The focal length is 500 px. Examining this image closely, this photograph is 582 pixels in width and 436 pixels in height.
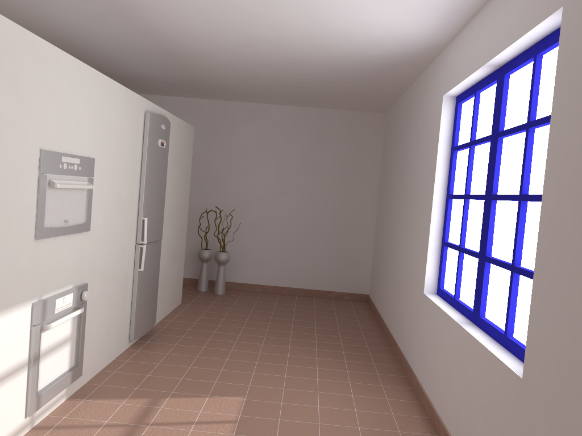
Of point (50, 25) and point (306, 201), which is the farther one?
point (306, 201)

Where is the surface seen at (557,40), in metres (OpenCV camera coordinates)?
(1.12, -0.75, 2.13)

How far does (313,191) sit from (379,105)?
1389 millimetres

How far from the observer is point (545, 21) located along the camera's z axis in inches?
80.9

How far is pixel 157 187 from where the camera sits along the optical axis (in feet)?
14.0

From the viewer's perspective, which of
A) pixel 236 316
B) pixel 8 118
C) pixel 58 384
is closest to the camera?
pixel 8 118

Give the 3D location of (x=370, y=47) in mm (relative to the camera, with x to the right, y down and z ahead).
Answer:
(596, -1285, 3791)

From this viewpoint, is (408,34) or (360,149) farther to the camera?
(360,149)

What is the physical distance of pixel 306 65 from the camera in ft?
14.7

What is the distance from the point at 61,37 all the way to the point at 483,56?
11.1 feet

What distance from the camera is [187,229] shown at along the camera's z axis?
6753 mm

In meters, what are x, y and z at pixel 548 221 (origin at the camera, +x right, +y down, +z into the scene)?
(0.95, 0.01, 1.86)

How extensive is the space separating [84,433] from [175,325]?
2179mm

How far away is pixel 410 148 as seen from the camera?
15.3 ft

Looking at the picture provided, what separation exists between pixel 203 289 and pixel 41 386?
3760mm

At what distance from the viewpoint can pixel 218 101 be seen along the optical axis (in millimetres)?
6655

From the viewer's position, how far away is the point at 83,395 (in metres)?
3.12

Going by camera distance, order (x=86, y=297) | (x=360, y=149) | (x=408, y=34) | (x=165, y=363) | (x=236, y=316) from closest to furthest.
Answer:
(x=86, y=297), (x=408, y=34), (x=165, y=363), (x=236, y=316), (x=360, y=149)

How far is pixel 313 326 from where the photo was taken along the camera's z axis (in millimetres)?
5228

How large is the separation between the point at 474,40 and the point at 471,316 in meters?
1.62

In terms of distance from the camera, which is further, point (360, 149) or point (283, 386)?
point (360, 149)

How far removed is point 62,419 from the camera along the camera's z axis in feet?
9.14

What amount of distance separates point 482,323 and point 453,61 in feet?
5.81
